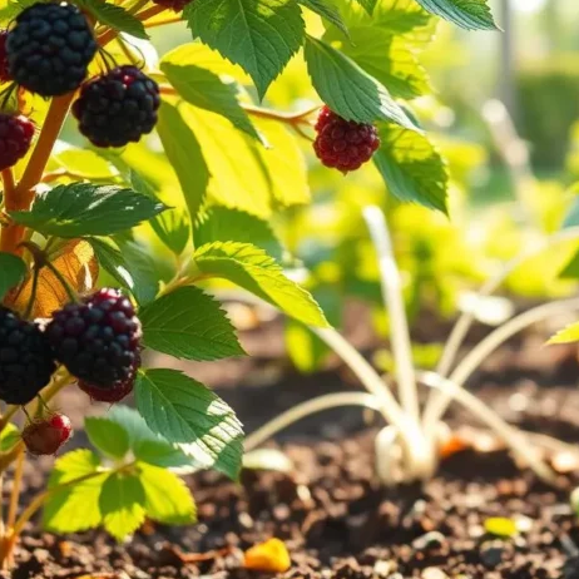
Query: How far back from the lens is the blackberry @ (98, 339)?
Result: about 16.7 inches
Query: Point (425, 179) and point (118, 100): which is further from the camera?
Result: point (425, 179)
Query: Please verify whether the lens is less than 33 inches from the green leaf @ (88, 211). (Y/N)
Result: Y
